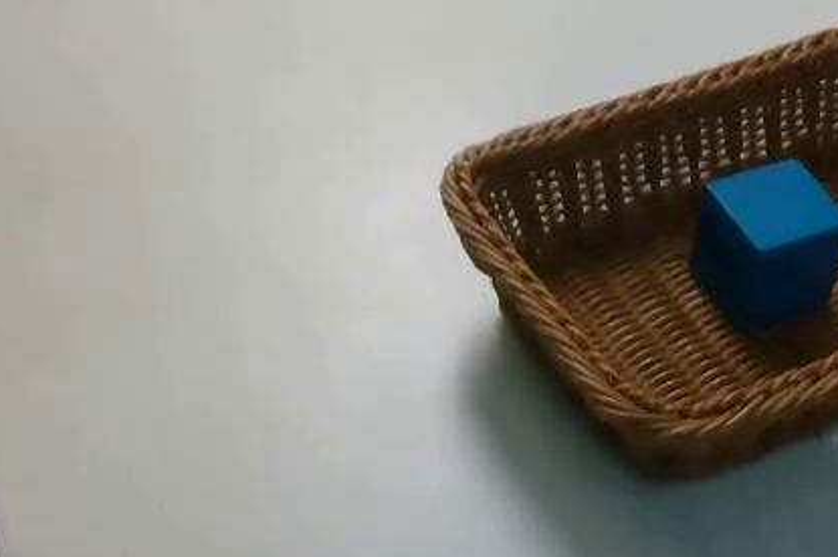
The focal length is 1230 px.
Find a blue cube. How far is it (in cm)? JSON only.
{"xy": [770, 241], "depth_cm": 53.5}
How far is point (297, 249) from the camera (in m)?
0.61
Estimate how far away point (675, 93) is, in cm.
59.7
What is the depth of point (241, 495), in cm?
51.3
